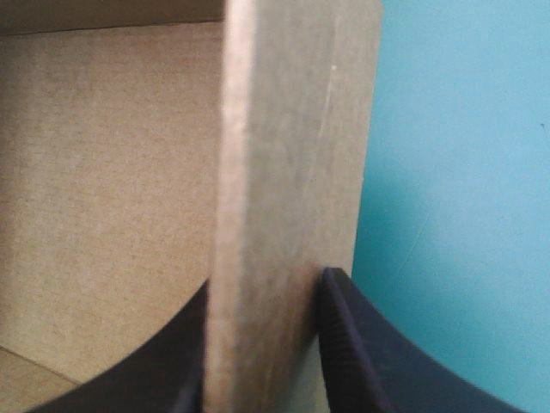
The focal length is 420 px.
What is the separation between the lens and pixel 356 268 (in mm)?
274

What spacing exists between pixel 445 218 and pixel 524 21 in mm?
136

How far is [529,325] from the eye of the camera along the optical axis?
0.764 ft

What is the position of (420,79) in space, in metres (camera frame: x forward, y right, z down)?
(0.289, 0.099, -0.072)

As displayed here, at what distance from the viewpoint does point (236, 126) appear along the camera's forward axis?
6.8cm

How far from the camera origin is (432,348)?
247 millimetres

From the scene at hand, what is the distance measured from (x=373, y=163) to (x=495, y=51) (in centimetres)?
10.4

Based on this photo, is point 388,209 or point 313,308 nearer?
point 313,308

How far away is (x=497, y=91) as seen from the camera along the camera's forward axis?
0.268 m

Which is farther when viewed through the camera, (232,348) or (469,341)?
(469,341)

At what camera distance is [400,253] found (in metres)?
0.266

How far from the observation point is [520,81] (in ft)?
0.868

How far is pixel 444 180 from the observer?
0.877ft

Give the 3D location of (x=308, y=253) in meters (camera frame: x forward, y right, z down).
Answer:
(0.104, 0.009, 0.016)

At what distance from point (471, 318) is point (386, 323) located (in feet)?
0.606

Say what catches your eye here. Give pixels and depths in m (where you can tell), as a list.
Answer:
- tray (102, 172)
- bare cover (464, 172): 0.264 m

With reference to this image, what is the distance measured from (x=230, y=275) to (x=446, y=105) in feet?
0.817

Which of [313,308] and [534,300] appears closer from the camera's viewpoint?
[313,308]
